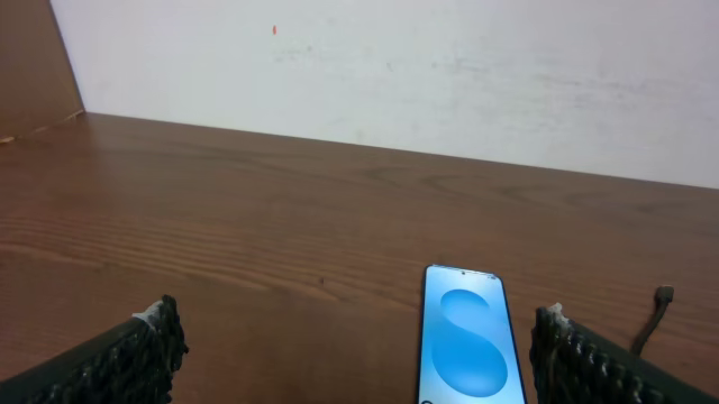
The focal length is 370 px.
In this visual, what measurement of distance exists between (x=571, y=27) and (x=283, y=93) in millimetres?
429

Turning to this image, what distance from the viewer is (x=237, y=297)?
313 millimetres

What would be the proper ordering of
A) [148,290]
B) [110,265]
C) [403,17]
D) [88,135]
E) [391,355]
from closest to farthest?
[391,355] → [148,290] → [110,265] → [403,17] → [88,135]

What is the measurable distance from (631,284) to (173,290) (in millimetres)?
443

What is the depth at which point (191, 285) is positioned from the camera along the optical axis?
12.59 inches

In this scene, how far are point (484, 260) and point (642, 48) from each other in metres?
0.398

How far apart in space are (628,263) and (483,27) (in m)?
0.353

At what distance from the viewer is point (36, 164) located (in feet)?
1.557

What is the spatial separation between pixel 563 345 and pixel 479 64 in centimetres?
52.2

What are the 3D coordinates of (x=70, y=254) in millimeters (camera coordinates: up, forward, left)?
(-49, 339, 275)

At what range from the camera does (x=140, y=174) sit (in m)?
0.475

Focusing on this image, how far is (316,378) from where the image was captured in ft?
0.841

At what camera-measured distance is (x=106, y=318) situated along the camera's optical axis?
28.4cm

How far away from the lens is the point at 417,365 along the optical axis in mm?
272

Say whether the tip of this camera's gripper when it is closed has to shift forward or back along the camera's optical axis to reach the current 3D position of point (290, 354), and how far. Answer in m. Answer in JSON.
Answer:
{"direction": "forward", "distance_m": 0.177}

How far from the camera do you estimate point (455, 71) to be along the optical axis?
1.774 ft

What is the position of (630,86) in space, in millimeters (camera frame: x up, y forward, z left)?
(169, 529, -393)

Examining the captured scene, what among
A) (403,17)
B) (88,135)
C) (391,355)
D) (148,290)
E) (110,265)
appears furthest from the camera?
(88,135)

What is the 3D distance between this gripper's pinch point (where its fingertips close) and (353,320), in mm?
218

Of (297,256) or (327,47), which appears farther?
(327,47)

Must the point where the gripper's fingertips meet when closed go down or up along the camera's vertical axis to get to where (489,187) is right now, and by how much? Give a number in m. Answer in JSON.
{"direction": "up", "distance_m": 0.055}

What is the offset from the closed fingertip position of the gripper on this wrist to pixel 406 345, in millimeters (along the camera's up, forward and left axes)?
(-79, 192, -35)

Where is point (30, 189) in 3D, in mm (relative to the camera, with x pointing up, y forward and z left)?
(16, 426, 391)

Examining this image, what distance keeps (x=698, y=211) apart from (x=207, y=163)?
70.6 centimetres

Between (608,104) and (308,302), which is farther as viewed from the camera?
(608,104)

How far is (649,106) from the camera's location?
0.541m

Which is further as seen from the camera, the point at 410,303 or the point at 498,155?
the point at 498,155
